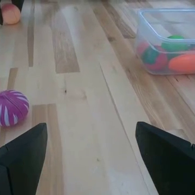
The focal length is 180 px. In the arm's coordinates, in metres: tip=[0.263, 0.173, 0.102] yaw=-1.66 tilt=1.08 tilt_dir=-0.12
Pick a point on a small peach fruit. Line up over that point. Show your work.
Small peach fruit: at (11, 13)
Going straight down, the gripper lands at: (79, 186)
Offset right in the image ≈ -0.167 m
Offset up in the image ≈ 0.393 m
Image right, in the arm's axes = (cos(yaw), sin(yaw)) = (cos(-1.66), sin(-1.66)) = (-0.089, -0.996)
Image up, in the arm's axes = (-sin(yaw), cos(yaw)) = (0.996, -0.089)
Move = offset right × image right + offset up × image up = -0.167 × (-0.089, -0.996) + 0.393 × (0.996, -0.089) = (0.406, 0.131) m
Goal = tip + move = (0.263, 0.173) + (0.406, 0.131) = (0.669, 0.304) m
Distance to move = √(0.406² + 0.131²) = 0.427 m
Lined up to begin with (within 0.02 m)? 0.427 ≥ 0.02, so no
